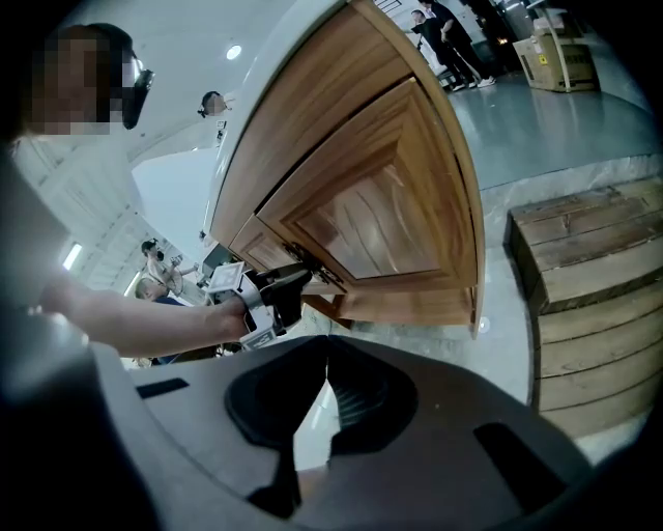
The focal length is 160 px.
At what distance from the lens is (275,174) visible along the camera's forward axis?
174mm

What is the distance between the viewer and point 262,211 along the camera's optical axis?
0.784 feet

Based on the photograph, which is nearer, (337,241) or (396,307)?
(337,241)

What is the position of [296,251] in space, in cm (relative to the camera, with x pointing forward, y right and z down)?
(30.4, -6.7, -2.1)

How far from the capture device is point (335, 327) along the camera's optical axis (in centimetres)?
85.4

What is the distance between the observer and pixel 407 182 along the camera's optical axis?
0.135 meters

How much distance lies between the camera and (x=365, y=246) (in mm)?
238

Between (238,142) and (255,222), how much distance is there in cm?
14.8

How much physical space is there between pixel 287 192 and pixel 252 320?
0.210 m

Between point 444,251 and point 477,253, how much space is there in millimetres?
44

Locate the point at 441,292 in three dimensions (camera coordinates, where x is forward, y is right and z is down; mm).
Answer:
(459, 374, 103)

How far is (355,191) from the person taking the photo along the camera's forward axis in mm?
164

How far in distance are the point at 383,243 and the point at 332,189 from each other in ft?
0.345

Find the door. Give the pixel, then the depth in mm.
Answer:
[383,218], 183 mm

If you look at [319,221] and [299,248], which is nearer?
[319,221]

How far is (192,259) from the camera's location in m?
2.443

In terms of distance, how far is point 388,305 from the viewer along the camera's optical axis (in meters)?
0.576

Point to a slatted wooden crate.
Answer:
(597, 301)

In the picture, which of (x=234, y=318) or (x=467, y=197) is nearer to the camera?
(x=467, y=197)
